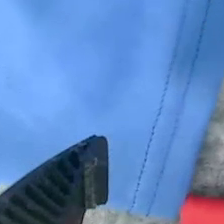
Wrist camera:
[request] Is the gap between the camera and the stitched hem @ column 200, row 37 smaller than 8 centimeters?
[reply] nope
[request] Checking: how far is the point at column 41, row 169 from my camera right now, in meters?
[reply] Estimated at 0.111 meters.
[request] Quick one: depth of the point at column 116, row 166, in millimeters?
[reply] The point at column 116, row 166 sits about 183 millimeters away.
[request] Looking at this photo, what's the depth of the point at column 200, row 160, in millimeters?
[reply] 179 millimeters.
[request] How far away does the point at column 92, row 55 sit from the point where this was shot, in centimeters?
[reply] About 16.0 centimeters from the camera.
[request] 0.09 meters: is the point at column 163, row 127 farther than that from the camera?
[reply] yep
